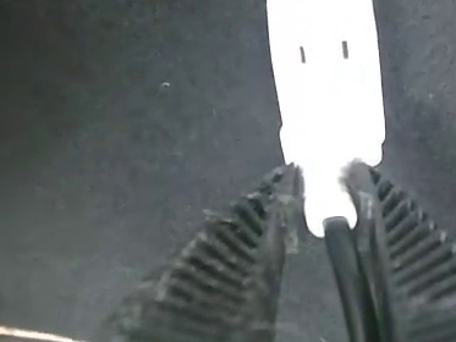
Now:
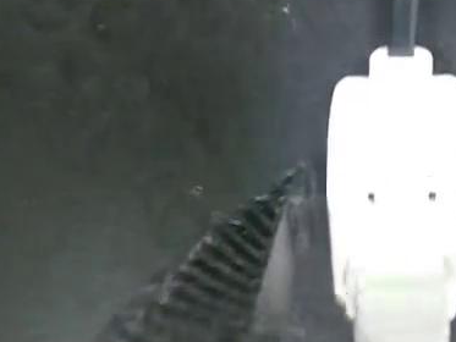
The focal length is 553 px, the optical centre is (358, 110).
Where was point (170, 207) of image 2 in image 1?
[147, 103]
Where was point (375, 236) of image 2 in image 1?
[299, 83]
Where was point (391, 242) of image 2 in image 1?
[311, 86]
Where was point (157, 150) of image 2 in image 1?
[136, 54]
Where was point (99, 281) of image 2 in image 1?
[89, 178]
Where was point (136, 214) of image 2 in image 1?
[119, 112]
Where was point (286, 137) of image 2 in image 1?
[235, 36]
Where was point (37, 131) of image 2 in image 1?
[42, 42]
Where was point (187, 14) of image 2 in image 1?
out of view
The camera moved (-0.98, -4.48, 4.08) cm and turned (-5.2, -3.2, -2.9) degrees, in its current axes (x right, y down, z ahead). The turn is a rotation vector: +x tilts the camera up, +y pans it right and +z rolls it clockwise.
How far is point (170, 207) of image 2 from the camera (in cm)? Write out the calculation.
Match in image 1: (147, 103)
Lens distortion: small
Corrected for the turn = (147, 103) rotated by (5.2, 3.2, 2.9) degrees = (182, 43)
Disparity in y = 43 − 207 = -164 px
Pixels from centre = 43 − 110 = -67 px
Depth = (focal length × move down − pixels from centre × move ahead) / disparity = (553 × (-4.48) − (-67) × 4.08) / (-164) = (-2477.44 − (-273.36)) / (-164) = -2204.08 / (-164) = 13.4 cm
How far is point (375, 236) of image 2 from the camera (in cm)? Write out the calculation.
Match in image 1: (299, 83)
Lens distortion: small
Corrected for the turn = (299, 83) rotated by (5.2, 3.2, 2.9) degrees = (332, 30)
Disparity in y = 30 − 236 = -206 px
Pixels from centre = 30 − 110 = -80 px
Depth = (focal length × move down − pixels from centre × move ahead) / disparity = (553 × (-4.48) − (-80) × 4.08) / (-206) = (-2477.44 − (-326.4)) / (-206) = -2151.04 / (-206) = 10.4 cm
